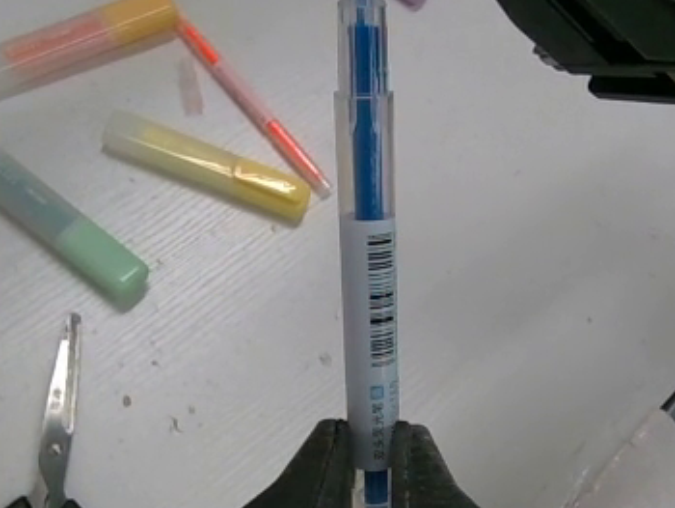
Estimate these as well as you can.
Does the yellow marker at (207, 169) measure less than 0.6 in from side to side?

nope

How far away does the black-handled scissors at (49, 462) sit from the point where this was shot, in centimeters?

36.8 cm from the camera.

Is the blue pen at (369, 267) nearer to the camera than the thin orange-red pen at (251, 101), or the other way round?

The nearer one is the blue pen.

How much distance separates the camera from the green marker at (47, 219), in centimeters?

Roughly 39.3 cm.

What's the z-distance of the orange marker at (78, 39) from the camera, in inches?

The orange marker at (78, 39) sits about 16.5 in away.

